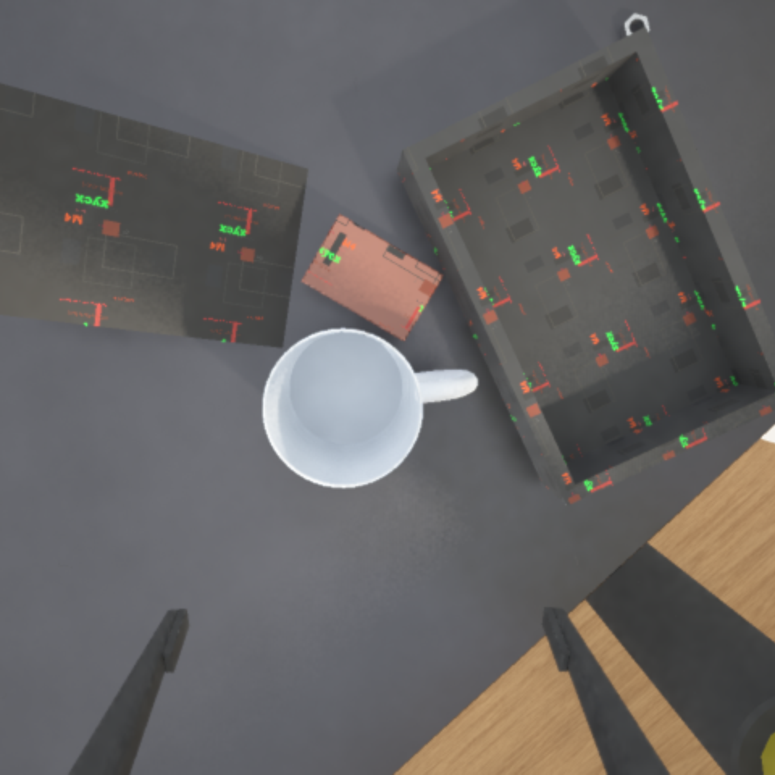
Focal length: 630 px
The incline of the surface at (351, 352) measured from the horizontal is 0°.
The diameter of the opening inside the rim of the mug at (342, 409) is 74mm.
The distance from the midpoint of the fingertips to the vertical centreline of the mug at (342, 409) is 32mm.
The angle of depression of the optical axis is 83°.
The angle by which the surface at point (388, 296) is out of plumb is 90°.
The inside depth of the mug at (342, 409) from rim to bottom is 87mm.
